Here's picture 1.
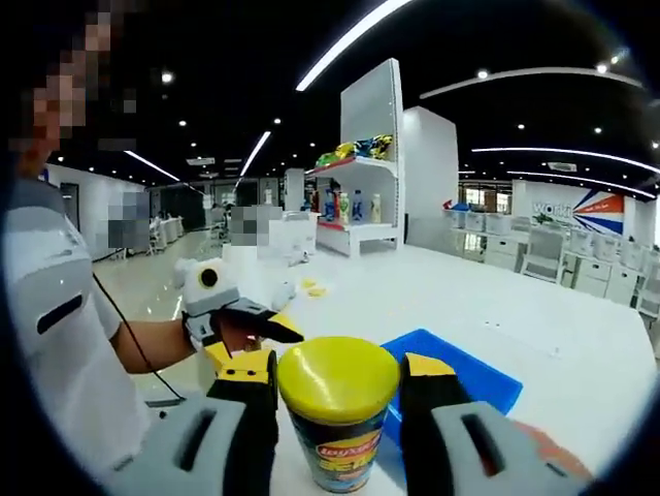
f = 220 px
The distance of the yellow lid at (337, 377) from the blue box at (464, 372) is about 305 mm.
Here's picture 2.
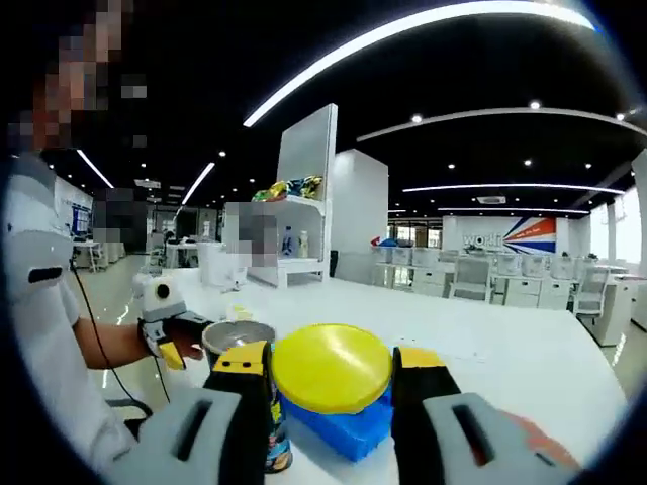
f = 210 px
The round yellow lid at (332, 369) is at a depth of 84 mm.
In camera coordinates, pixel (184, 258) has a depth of 4576 mm.
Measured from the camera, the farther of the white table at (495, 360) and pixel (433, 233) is pixel (433, 233).
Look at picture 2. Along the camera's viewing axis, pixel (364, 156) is 3360 mm out.
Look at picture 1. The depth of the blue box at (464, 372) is 268 mm.
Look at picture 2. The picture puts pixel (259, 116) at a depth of 2198 mm.
